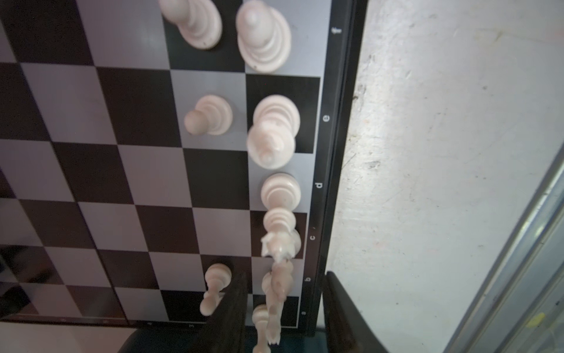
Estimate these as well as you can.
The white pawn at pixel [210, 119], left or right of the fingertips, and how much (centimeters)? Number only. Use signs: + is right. -2.6
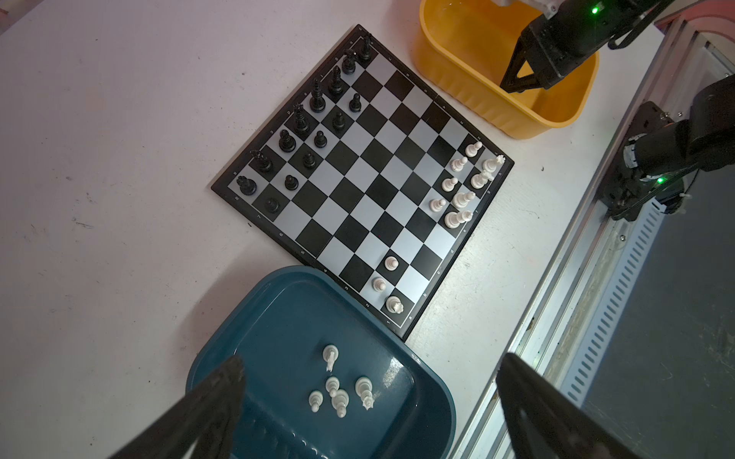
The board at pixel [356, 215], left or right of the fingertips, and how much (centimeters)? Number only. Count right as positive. -1.2
